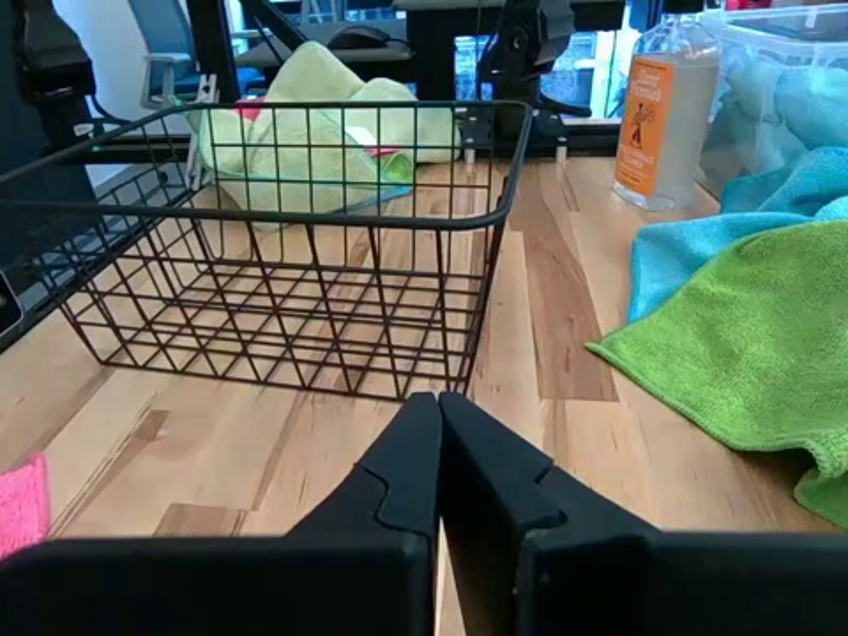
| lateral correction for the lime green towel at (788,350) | right |
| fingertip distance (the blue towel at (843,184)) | 41.4 centimeters |
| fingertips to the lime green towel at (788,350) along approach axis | 19.3 centimeters |
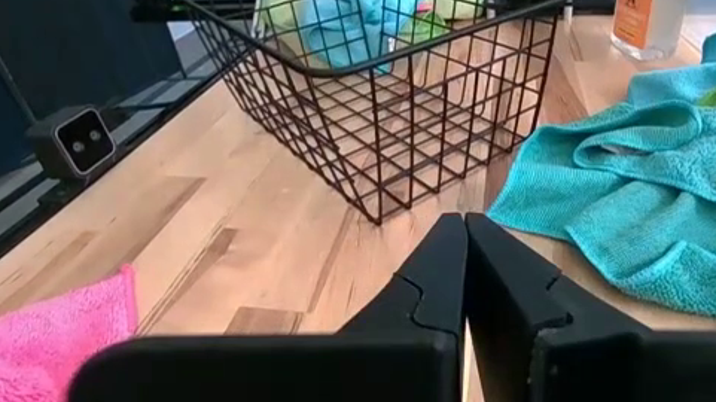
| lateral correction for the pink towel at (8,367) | left |
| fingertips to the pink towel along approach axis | 8.1 centimeters |
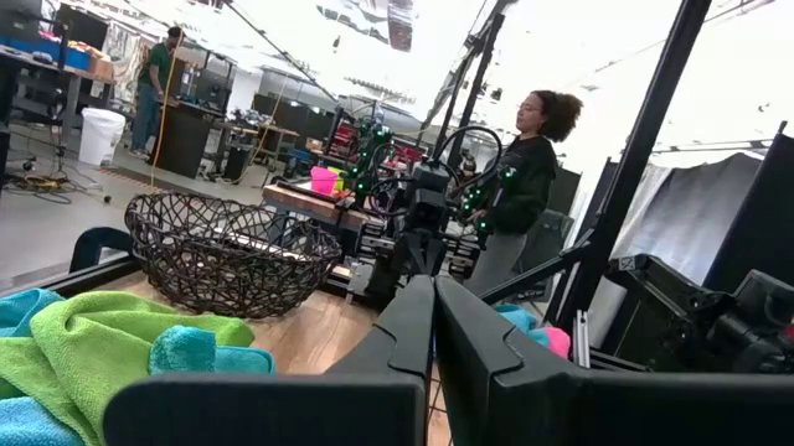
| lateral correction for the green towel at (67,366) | left |
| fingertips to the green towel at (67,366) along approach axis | 12.5 centimeters |
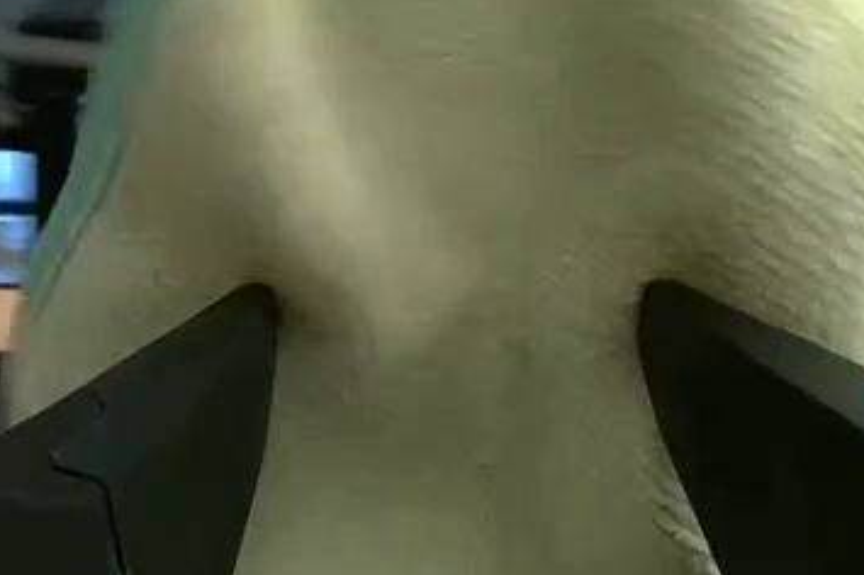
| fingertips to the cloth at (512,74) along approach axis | 0.6 centimeters |
